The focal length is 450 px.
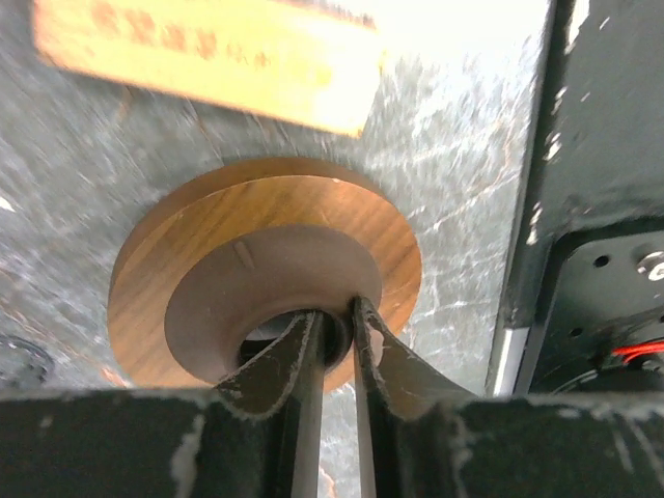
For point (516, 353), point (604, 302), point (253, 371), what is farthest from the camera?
point (516, 353)

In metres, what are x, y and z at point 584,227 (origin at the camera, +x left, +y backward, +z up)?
(-0.094, -0.163, 0.008)

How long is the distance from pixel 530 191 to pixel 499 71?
4.5cm

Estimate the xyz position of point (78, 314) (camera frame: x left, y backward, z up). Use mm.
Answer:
(93, -165, -24)

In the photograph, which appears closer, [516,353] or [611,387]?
[611,387]

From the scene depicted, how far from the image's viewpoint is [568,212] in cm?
15.8

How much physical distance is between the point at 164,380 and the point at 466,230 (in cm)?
11.3

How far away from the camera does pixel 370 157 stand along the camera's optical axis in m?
0.137

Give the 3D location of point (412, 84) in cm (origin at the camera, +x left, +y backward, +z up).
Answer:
(-2.2, -12.5, 4.6)

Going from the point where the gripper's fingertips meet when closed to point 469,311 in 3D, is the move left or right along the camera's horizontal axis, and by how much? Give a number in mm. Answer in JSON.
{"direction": "right", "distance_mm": 56}

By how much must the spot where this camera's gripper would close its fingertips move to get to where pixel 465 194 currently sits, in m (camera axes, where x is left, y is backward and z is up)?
(-0.043, 0.000, 0.037)

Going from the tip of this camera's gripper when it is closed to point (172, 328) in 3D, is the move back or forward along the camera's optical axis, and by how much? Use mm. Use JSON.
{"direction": "back", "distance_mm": 18}

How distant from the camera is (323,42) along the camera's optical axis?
10.2cm

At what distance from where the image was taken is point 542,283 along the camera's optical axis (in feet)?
0.592

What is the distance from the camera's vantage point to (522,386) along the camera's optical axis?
0.217m

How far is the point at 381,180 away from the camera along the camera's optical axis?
0.143 m

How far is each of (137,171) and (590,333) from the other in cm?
19.1

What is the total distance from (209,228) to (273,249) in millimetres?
18

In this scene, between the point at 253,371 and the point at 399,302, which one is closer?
the point at 253,371

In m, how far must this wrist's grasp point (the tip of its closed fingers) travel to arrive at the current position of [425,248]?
0.040

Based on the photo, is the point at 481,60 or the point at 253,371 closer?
the point at 253,371

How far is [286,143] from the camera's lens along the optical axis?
0.132 meters

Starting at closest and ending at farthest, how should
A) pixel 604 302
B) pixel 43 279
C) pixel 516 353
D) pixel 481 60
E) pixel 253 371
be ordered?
pixel 253 371 < pixel 481 60 < pixel 43 279 < pixel 604 302 < pixel 516 353

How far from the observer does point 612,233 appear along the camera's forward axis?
161mm

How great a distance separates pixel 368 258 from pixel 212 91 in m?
0.068

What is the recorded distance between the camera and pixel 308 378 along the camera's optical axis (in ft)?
0.287

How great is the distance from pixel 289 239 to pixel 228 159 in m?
0.030
